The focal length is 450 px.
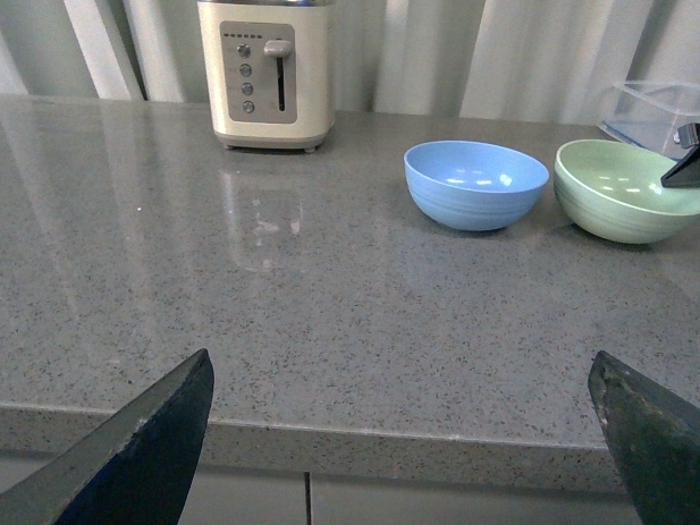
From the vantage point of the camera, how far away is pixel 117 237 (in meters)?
0.40

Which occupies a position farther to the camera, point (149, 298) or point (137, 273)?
point (137, 273)

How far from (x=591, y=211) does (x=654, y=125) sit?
370 millimetres

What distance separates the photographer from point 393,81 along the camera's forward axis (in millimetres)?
775

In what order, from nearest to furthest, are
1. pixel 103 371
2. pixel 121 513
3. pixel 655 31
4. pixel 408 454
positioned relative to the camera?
1. pixel 121 513
2. pixel 408 454
3. pixel 103 371
4. pixel 655 31

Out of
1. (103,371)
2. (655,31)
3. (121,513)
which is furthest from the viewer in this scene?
(655,31)

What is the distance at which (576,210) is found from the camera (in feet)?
1.32

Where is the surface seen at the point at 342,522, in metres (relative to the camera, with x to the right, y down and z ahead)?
(-0.005, 0.155, 0.265)

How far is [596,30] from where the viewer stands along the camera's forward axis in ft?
2.31

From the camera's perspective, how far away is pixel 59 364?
265 mm

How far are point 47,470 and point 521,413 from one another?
234 mm

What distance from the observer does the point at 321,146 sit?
62.5 centimetres

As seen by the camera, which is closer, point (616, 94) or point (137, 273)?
point (137, 273)

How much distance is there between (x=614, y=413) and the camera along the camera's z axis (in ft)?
0.30

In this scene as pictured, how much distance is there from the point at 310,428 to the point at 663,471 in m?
0.18

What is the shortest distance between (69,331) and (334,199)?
0.897ft

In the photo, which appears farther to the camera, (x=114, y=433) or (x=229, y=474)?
(x=229, y=474)

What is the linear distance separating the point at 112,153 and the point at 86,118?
0.19 metres

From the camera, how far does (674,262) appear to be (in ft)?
1.29

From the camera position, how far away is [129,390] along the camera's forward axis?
25.0cm

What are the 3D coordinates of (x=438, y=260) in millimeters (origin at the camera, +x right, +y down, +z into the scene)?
(74, -2, 381)

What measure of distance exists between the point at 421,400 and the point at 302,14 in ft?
1.44

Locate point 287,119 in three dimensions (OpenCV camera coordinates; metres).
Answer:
(-0.076, -0.174, 0.554)
